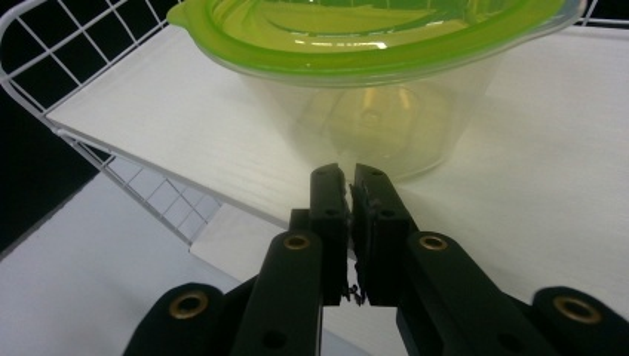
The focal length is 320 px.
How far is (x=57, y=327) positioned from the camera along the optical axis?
33.1 centimetres

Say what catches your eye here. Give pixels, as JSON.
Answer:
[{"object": "bright lime-green lid", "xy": [356, 45]}]

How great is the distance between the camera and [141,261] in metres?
0.359

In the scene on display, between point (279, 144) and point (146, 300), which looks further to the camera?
point (146, 300)

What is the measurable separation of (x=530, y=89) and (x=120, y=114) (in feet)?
0.710

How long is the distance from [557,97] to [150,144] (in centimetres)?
19.8

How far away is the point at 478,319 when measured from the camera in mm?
50

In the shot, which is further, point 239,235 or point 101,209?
point 101,209

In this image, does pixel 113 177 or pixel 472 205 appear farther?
pixel 113 177

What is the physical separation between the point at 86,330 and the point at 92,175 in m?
0.240

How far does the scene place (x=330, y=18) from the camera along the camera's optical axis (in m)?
0.203

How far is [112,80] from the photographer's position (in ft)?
0.679

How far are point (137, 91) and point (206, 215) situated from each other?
8.29 inches

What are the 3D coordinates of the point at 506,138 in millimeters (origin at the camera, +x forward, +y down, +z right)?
(132, -16, 79)

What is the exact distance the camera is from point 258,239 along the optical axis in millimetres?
334

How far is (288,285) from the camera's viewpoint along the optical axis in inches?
2.30

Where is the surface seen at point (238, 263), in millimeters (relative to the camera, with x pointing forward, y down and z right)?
(322, 86, -76)

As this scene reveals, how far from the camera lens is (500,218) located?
0.098 metres
